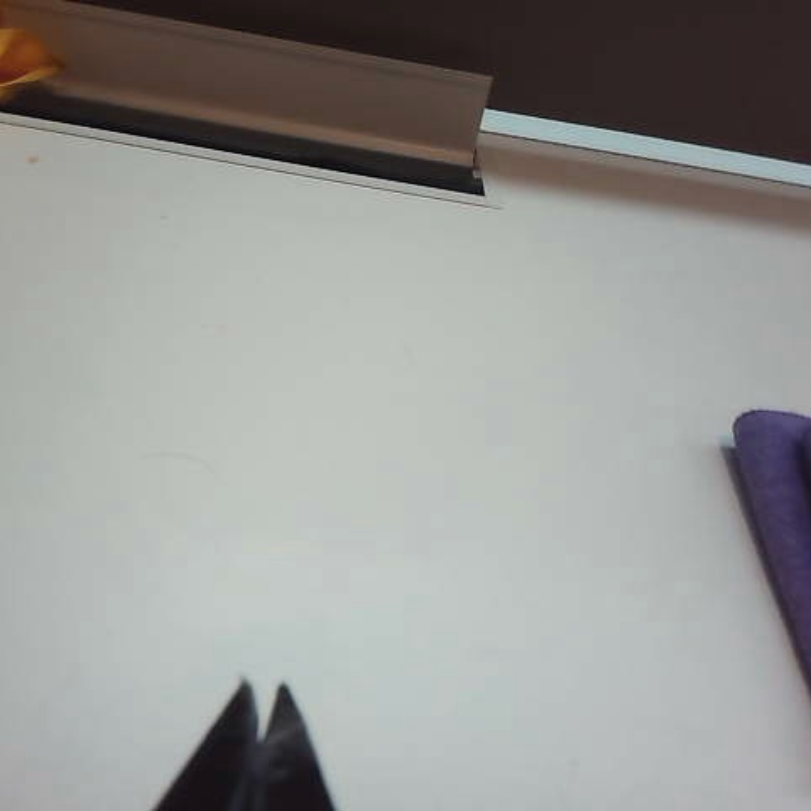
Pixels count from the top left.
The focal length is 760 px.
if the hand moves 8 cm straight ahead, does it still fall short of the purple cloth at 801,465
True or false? true
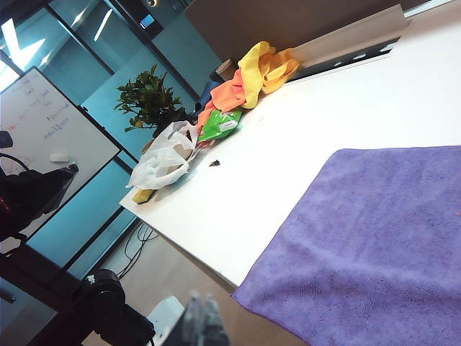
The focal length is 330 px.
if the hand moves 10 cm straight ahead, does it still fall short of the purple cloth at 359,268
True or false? true
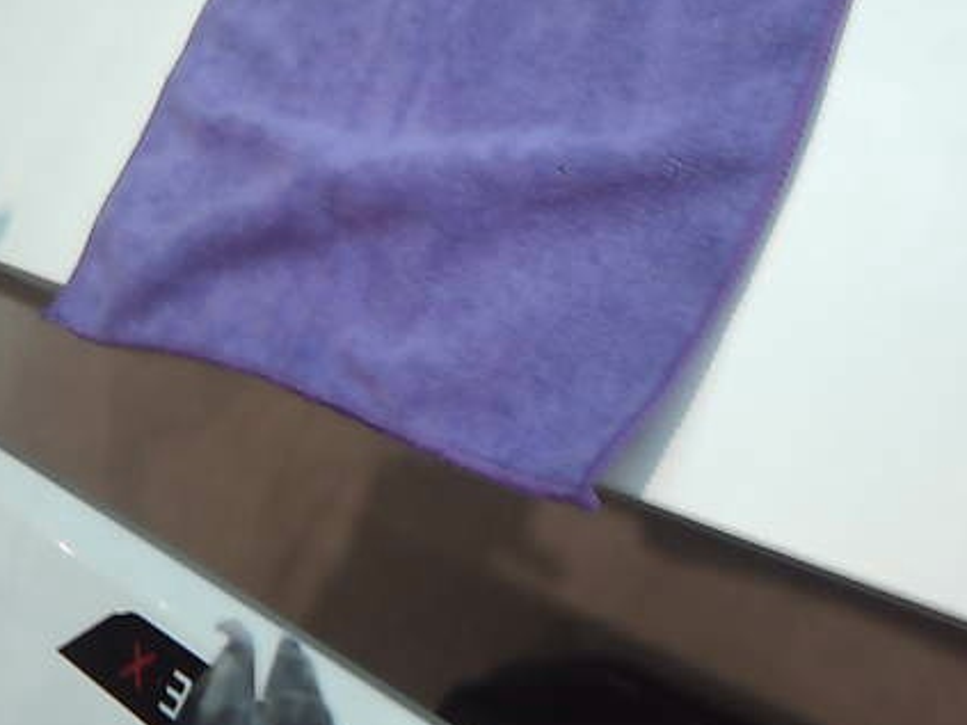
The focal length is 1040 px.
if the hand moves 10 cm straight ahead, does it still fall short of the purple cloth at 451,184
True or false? true
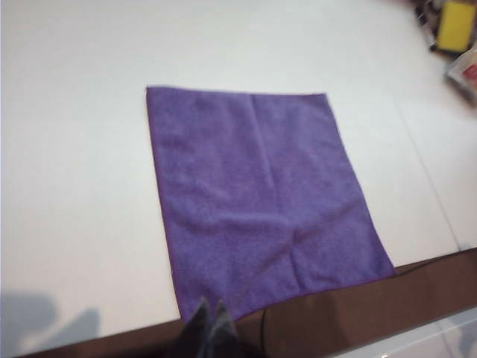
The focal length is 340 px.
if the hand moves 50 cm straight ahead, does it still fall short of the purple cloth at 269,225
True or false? false
